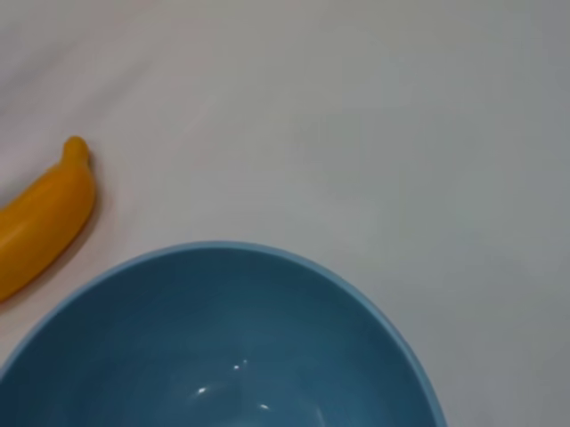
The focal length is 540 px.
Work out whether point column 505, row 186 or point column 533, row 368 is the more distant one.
Point column 505, row 186.
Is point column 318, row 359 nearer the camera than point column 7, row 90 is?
Yep.
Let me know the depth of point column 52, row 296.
0.290 m.
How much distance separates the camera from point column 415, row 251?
0.267 m.
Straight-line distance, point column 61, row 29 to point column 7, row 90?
0.073 m.
